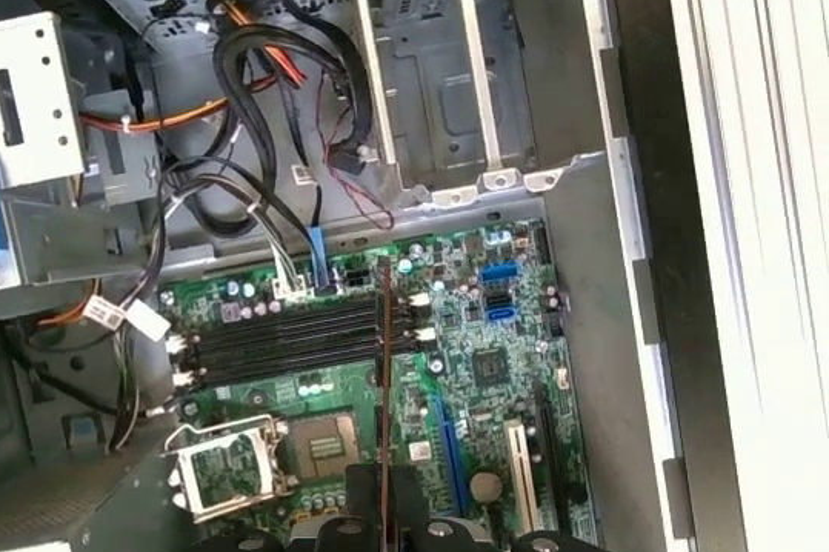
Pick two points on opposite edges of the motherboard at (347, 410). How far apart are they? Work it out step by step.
True span ~ 23.4 cm
Opposite edges: (192, 433), (571, 378)
Span in the image = sqrt((571 - 192)**2 + (433 - 378)**2) = 383 px
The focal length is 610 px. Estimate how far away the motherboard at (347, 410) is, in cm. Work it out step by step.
Distance from the camera = focal length * true span / span in the image = 610 * 23.4 / 383 = 37.3 cm
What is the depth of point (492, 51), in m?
0.37
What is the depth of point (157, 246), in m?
0.33
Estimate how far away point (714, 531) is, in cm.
22.4
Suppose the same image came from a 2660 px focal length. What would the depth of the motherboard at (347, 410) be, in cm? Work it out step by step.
Distance from the camera = focal length * true span / span in the image = 2660 * 23.4 / 383 = 162.5 cm
